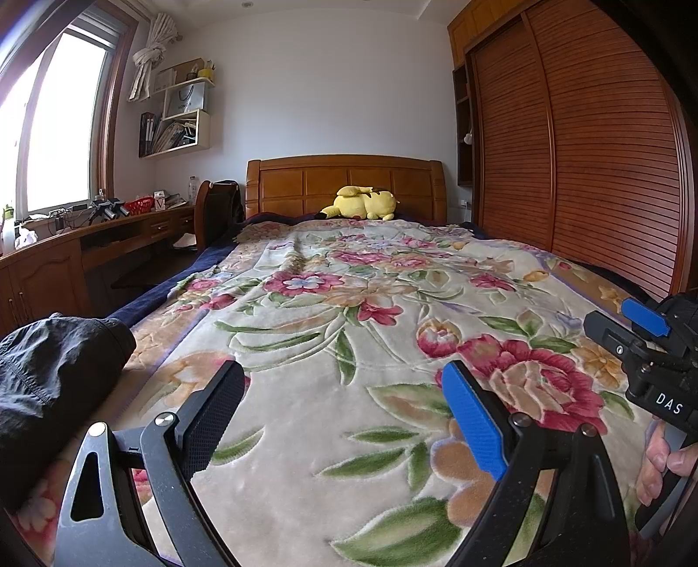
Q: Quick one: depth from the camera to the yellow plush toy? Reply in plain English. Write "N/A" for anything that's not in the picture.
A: The z-distance from the camera to the yellow plush toy is 5.3 ft.
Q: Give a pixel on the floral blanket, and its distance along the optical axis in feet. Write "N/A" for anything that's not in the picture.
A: (349, 305), 1.8 ft
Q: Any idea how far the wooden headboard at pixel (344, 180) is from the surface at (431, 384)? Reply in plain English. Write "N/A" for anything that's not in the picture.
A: In the real scene, the wooden headboard at pixel (344, 180) and the surface at (431, 384) are separated by 5.7 ft, point to point.
